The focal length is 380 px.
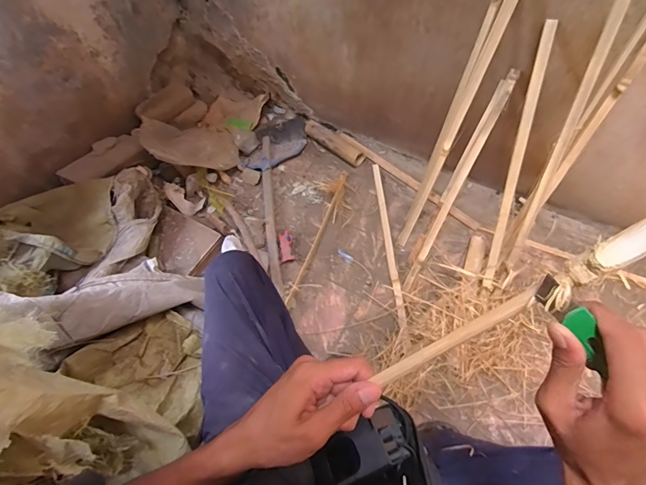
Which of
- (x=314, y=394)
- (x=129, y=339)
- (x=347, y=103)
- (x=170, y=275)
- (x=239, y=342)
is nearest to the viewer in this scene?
(x=314, y=394)

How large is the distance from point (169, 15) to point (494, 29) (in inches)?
40.79

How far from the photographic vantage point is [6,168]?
1106 millimetres

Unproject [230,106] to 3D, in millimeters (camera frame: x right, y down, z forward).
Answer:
(-371, -541, 1501)

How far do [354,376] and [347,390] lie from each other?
0.014 metres

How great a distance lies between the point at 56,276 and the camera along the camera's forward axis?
3.333 feet

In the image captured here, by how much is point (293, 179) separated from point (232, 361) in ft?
2.544

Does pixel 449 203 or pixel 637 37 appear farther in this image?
pixel 449 203

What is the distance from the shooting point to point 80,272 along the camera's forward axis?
3.469 ft

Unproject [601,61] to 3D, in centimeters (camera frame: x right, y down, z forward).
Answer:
(54.1, -35.2, 73.1)

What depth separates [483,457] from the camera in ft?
2.090

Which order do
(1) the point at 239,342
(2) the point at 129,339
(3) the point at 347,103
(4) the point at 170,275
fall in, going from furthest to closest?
(3) the point at 347,103
(4) the point at 170,275
(2) the point at 129,339
(1) the point at 239,342

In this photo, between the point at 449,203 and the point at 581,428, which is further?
the point at 449,203

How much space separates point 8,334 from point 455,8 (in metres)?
1.116

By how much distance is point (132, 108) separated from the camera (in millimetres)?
1330

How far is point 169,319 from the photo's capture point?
3.047 feet

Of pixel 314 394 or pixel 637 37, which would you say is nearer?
pixel 314 394

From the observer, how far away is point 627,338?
0.829 feet

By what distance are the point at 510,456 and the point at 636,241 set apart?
20.91 inches

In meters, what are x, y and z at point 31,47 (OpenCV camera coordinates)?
(-0.788, -0.526, 1.018)

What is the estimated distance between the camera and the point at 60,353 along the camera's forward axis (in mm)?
826

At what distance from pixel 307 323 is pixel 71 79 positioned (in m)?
1.017

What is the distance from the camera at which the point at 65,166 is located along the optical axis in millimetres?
1229
